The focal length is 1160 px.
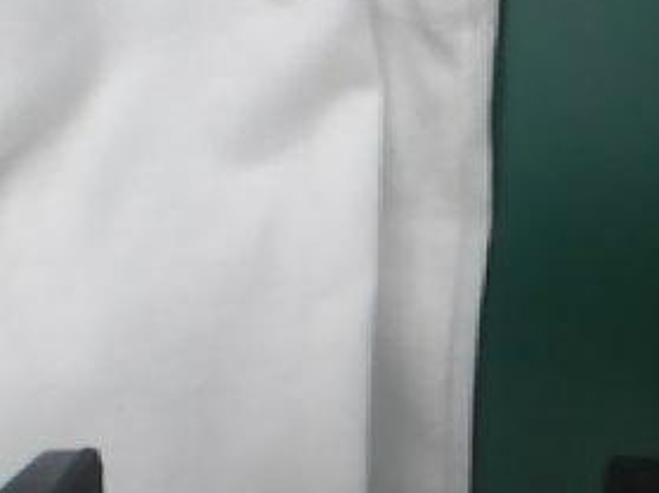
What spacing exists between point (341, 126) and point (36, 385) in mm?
59

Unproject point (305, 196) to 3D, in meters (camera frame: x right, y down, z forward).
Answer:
(-0.003, -0.007, 0.164)

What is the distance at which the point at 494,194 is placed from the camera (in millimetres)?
158

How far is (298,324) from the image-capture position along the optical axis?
0.162 meters

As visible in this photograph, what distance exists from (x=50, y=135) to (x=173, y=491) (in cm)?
5.4

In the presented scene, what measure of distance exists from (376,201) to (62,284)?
0.157 feet

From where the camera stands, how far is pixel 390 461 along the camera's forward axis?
170mm

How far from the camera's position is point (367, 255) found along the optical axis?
16.1 centimetres

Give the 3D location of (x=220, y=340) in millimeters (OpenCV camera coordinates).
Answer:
(-15, 13, 165)

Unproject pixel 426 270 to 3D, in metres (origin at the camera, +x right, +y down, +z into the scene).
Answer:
(0.014, 0.003, 0.164)

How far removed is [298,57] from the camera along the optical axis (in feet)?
0.532

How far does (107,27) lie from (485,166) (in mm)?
57

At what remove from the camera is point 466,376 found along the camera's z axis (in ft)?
0.538

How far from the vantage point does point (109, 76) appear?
16.8 cm

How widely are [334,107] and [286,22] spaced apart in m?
0.013

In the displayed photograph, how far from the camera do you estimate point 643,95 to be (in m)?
0.148

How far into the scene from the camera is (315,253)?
6.41 inches

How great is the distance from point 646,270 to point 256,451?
59 mm
